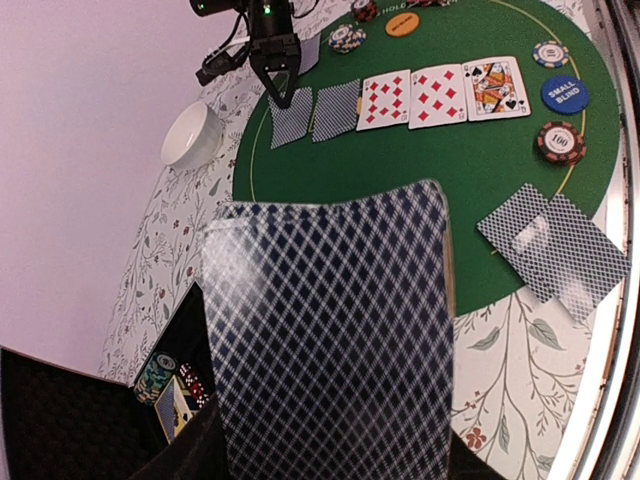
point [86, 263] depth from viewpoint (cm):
53
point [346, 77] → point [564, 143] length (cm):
28
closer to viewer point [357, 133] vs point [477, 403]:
point [477, 403]
